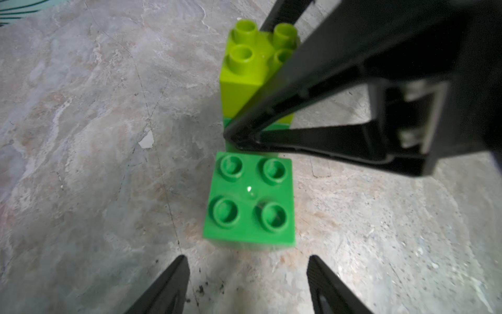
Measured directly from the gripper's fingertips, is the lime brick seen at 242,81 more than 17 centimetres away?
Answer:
no
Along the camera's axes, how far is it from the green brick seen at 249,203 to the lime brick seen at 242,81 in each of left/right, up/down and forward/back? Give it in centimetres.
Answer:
0.3 centimetres to the left, 4.0 centimetres up, 0.2 centimetres forward
